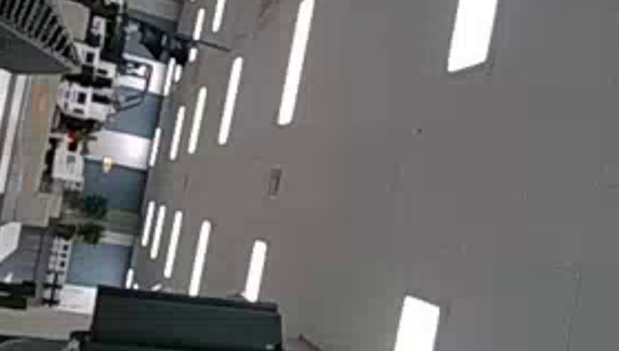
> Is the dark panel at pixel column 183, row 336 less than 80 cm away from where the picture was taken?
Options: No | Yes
No
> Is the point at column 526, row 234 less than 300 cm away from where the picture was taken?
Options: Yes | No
Yes
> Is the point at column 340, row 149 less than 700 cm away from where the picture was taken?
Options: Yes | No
Yes
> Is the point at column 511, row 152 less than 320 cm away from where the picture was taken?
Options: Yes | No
Yes
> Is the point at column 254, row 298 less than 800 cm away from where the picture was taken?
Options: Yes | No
Yes
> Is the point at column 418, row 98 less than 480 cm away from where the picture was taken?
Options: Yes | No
Yes
